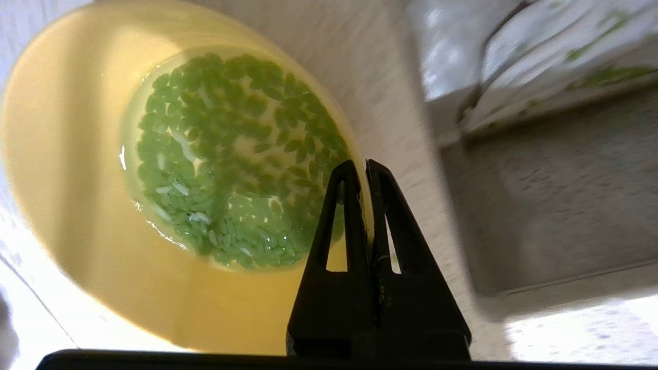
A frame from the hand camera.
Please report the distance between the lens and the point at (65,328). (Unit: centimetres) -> 21.4 centimetres
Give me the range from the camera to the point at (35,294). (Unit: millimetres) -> 203 millimetres
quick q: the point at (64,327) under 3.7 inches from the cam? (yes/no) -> No
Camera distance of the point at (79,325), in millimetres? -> 214 millimetres
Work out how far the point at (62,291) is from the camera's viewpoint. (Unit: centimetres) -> 20.4 centimetres
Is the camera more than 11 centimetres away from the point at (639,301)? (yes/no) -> Yes
